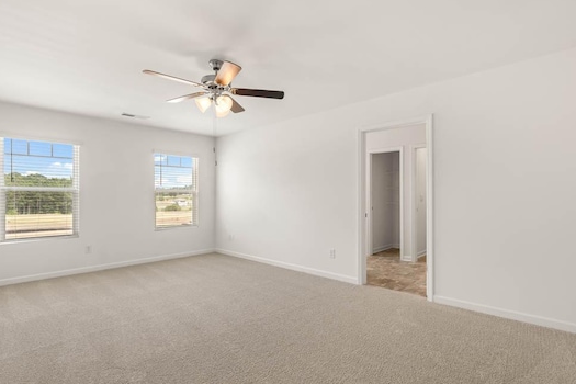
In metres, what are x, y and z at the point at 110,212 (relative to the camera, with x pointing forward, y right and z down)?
(5.34, -3.05, 0.35)

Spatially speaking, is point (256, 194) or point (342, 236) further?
point (256, 194)

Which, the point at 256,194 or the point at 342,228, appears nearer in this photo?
the point at 342,228

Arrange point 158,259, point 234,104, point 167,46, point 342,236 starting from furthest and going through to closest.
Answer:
point 158,259, point 342,236, point 234,104, point 167,46

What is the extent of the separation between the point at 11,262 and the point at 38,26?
361cm

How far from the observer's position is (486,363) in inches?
90.4

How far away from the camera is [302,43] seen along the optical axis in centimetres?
269

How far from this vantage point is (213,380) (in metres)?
2.11

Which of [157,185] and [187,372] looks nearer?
[187,372]

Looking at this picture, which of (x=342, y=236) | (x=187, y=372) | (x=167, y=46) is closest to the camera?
(x=187, y=372)

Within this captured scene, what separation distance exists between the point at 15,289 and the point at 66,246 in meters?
0.87

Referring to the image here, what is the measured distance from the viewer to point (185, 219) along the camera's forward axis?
21.2 ft

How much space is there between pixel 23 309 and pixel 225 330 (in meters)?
2.38

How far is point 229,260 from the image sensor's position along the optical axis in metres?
5.89

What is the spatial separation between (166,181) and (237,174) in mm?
1396

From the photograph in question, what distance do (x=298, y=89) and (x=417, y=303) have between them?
9.50 feet

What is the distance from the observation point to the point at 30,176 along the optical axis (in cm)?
465

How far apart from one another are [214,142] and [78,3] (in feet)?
15.4

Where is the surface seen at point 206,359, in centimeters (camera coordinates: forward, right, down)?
(238, -62, 129)

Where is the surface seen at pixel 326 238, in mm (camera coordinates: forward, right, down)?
(4807, 590, 721)

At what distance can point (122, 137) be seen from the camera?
5507 mm

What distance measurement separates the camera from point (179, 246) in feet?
20.5

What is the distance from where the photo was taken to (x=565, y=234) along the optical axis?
287 centimetres
